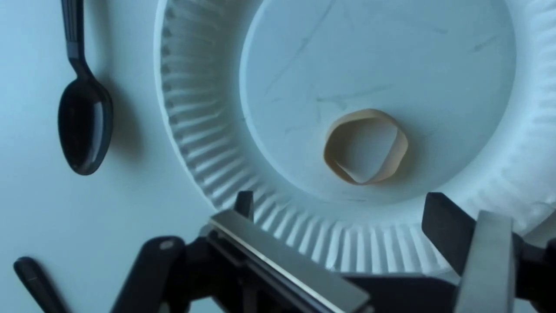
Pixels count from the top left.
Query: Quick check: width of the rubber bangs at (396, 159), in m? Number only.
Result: 0.04
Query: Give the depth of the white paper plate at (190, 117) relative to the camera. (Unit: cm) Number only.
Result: 18
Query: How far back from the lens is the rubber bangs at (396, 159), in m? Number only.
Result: 0.18
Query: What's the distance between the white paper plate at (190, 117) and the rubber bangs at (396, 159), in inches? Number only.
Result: 5
